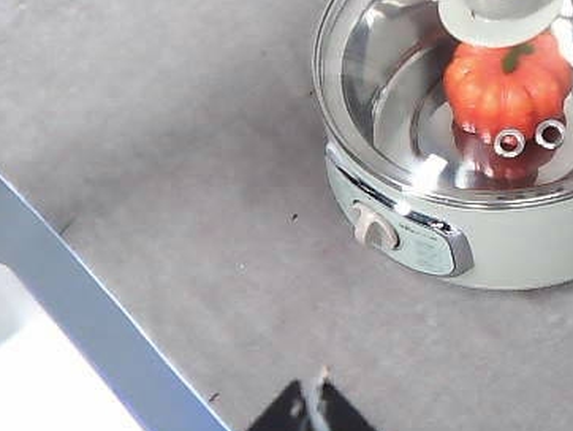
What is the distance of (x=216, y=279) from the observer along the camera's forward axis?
1.893ft

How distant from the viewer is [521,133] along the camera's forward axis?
1.562ft

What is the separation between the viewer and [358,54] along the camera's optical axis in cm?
51.6

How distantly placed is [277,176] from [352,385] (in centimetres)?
19.5

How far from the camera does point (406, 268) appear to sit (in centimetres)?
53.6

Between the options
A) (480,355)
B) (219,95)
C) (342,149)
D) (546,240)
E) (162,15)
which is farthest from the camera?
(162,15)

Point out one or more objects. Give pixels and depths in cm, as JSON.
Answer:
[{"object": "pot", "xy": [535, 222], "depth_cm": 39.8}, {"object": "orange pumpkin", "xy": [510, 87], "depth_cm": 46.5}]

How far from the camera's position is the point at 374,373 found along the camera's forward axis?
0.504 m

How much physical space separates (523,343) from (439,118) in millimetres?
185

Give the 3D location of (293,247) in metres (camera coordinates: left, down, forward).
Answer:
(-0.006, 0.026, 0.572)

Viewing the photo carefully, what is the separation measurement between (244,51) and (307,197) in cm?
18.0

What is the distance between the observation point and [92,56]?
74.3cm

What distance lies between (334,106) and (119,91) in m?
0.313

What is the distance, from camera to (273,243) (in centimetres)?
57.9

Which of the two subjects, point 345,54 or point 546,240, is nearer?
point 546,240

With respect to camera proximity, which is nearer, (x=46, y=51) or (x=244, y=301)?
(x=244, y=301)

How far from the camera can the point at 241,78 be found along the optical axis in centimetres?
67.4

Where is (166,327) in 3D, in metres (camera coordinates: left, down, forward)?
(0.095, 0.089, 0.566)
